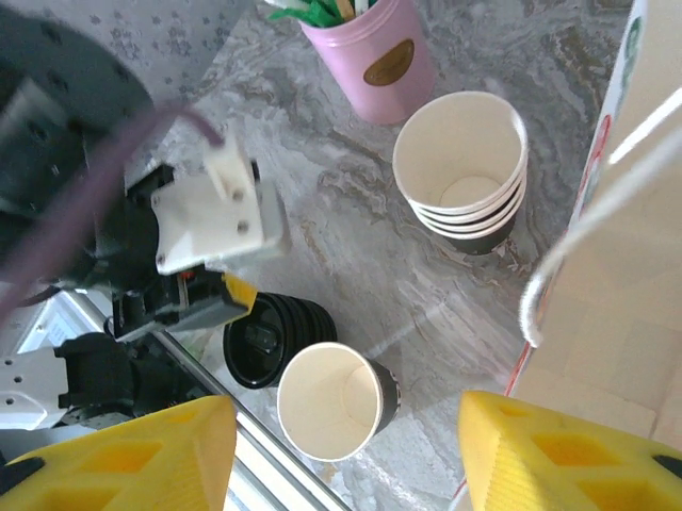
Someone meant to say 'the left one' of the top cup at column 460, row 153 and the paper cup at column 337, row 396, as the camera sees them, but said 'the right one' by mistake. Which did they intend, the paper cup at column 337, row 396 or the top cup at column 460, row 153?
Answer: the paper cup
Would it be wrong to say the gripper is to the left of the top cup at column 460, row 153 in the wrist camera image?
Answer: no
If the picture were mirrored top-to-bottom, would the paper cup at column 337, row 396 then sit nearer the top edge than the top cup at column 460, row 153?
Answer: yes
